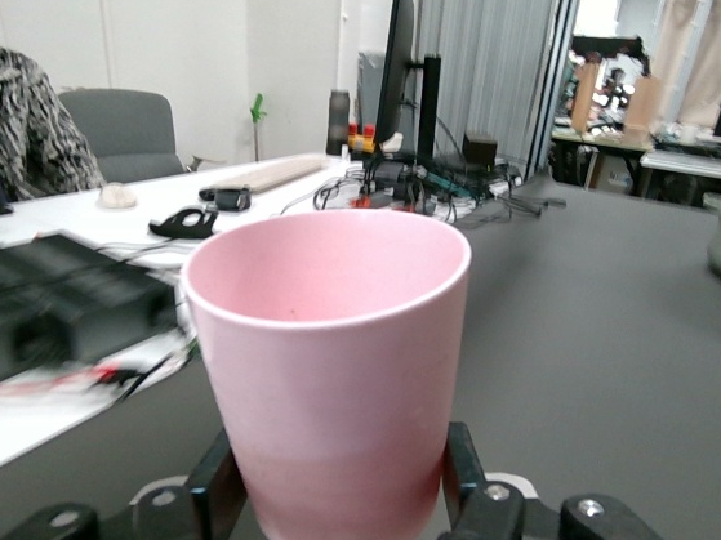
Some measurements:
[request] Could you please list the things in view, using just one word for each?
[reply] Cup, gripper, desk, monitor, keyboard, cables, chair
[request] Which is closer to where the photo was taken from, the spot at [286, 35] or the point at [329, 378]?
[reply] point at [329, 378]
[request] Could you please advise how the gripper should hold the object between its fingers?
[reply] Gently, keeping it upright
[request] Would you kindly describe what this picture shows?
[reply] A robot gripper holds a pink cup above a dark grey surface, with a cluttered white desk, a monitor, cables and an office chair in the background.
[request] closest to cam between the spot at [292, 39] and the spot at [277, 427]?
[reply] spot at [277, 427]
